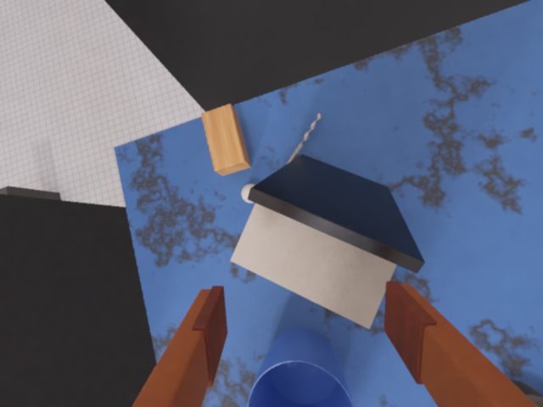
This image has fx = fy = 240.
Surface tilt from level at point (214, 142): 0 deg
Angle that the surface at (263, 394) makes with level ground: 86 deg
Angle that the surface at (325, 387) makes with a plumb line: 90 deg
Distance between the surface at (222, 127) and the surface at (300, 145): 99 millimetres
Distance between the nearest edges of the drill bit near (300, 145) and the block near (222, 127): 43 millimetres
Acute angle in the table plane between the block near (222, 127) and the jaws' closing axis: 77 deg
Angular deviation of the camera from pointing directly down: 10 deg
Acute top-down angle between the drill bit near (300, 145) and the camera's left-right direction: 57 deg
